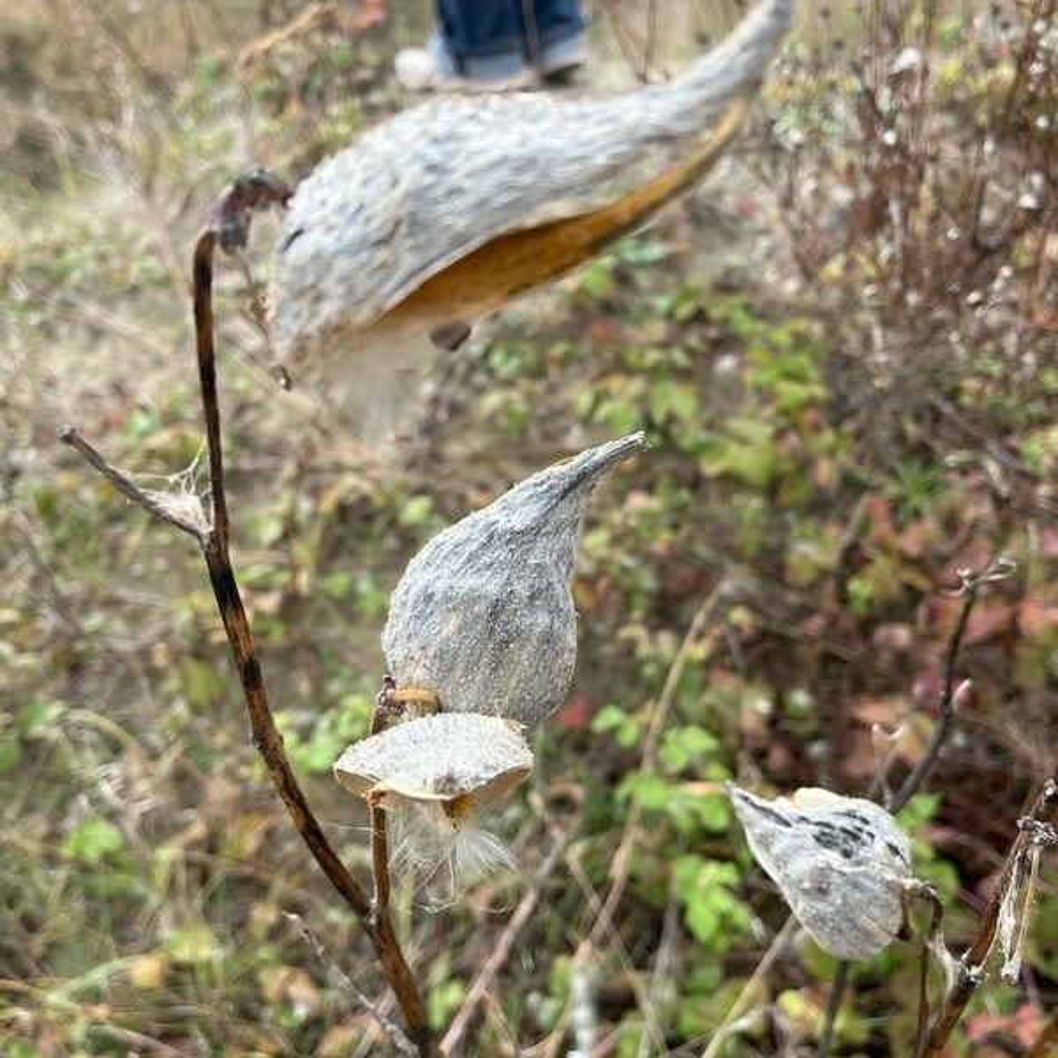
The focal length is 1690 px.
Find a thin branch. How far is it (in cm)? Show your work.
Location: (933, 746)
Edges: (817, 1057), (993, 559)
Size in pixels = √((993 − 817)² + (1057 − 559)²) = 528 px
Actual size ≈ 19.8 cm
Distance from the camera = focal length × actual size ÷ size in pixels = 1690 × 19.8 ÷ 528 = 63.4 cm
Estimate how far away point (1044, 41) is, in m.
0.94
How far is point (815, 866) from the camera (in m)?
0.56
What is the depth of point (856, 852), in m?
0.55
